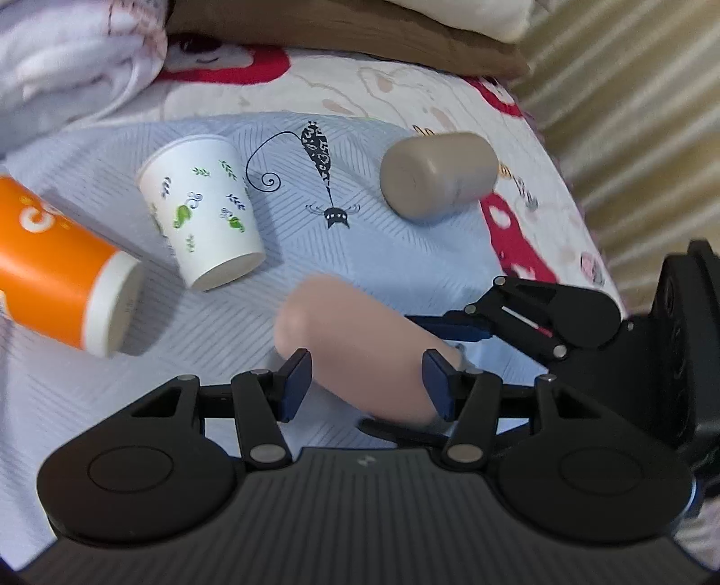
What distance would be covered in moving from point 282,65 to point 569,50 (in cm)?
93.7

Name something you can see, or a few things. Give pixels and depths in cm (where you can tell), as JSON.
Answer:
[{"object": "white leaf-print paper cup", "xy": [202, 216], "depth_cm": 16.5}, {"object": "grey-blue mat", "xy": [373, 251], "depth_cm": 27.7}, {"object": "orange cup", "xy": [59, 266]}, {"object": "beige cup", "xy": [436, 178], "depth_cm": 25.5}, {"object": "pink cup", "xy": [360, 346]}]

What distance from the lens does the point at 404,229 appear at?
29.5 cm

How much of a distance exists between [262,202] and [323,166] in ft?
0.23

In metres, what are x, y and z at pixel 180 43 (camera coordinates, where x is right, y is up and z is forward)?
(-0.223, 0.287, 0.288)

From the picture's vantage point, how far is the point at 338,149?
30.2 cm

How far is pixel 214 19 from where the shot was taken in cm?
25.1

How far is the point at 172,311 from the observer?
0.19 metres

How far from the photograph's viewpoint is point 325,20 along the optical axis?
324 mm

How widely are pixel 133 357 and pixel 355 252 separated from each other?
183mm

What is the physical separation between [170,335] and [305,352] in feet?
0.35

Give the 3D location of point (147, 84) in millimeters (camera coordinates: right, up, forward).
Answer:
(-197, 178, 221)

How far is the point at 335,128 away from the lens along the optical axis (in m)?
0.30

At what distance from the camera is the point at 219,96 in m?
0.28

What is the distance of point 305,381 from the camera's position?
0.419 ft

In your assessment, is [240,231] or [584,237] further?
[584,237]

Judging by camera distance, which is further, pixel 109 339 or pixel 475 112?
pixel 475 112

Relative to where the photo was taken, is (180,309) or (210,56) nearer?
(180,309)
